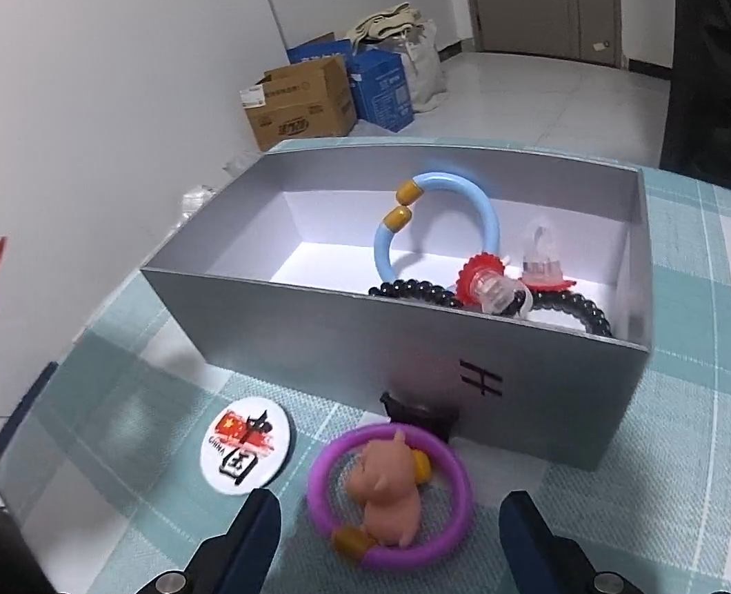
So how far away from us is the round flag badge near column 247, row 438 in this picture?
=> 15.4 cm.
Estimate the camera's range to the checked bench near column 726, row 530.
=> 8.6 cm.
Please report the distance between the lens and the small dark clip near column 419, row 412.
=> 13.5 cm.
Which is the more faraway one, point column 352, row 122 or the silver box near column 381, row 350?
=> Point column 352, row 122.
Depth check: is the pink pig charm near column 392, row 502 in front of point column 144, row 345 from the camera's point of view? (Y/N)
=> Y.
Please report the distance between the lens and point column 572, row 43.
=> 184.7 cm.
